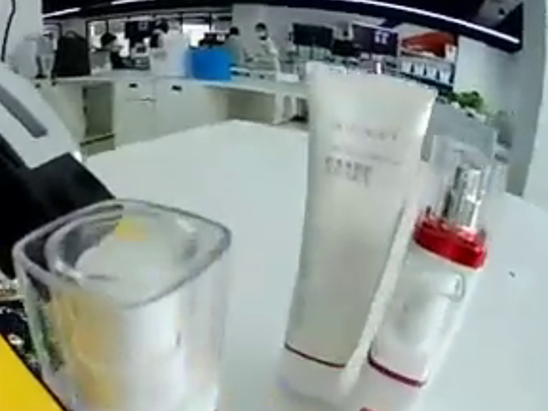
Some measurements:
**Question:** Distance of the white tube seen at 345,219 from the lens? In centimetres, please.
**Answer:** 19.2 cm

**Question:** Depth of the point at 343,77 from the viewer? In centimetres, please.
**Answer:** 17.9 cm

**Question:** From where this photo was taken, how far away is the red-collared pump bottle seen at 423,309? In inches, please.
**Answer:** 5.6 in

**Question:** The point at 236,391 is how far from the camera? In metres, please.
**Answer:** 0.224 m

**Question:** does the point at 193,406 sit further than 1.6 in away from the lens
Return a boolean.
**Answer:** true

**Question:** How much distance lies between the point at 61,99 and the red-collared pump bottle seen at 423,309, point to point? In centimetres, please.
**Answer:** 369.2 cm

